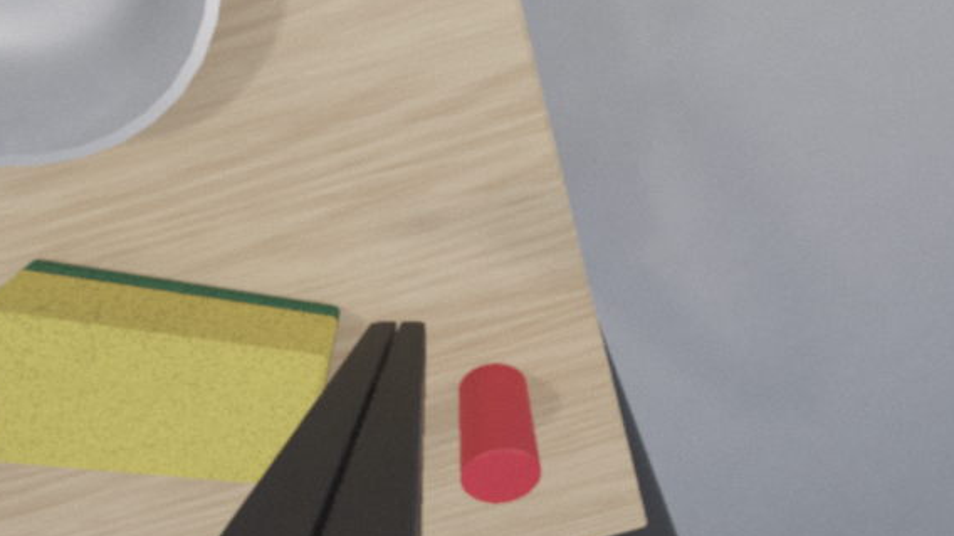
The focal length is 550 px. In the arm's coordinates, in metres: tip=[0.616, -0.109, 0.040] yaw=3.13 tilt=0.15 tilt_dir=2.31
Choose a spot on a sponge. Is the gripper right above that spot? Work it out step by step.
Sponge: pixel (146, 372)
Where the gripper would land: (419, 155)
Gap right in the picture: about -0.094 m
Gap up in the picture: about -0.061 m
Picture right, in the arm's axes = (cos(yaw), sin(yaw)) = (cos(3.13), sin(3.13)) = (-1.000, 0.012)
Picture up, in the arm's axes = (-sin(yaw), cos(yaw)) = (-0.012, -1.000)
Move = gap right * picture right + gap up * picture up = -0.094 * (-1.000, 0.012) + (-0.061) * (-0.012, -1.000) = (0.095, 0.060) m
Target = tip + move = (0.616, -0.109) + (0.095, 0.060) = (0.711, -0.049) m
Length of the move = sqrt(0.095^2 + 0.060^2) = 0.112 m
Lined up (within 0.02 m)? 0.112 >= 0.02, so no
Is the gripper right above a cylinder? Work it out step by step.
Cylinder: pixel (496, 436)
Where the gripper would land: (419, 155)
Gap right in the picture: about 0.022 m
Gap up in the picture: about -0.099 m
Picture right, in the arm's axes = (cos(yaw), sin(yaw)) = (cos(3.13), sin(3.13)) = (-1.000, 0.012)
Picture up, in the arm's axes = (-sin(yaw), cos(yaw)) = (-0.012, -1.000)
Move = gap right * picture right + gap up * picture up = 0.022 * (-1.000, 0.012) + (-0.099) * (-0.012, -1.000) = (-0.021, 0.099) m
Target = tip + move = (0.616, -0.109) + (-0.021, 0.099) = (0.595, -0.010) m
Length of the move = sqrt((-0.021)^2 + 0.099^2) = 0.101 m
Lined up (within 0.02 m)? 0.101 >= 0.02, so no
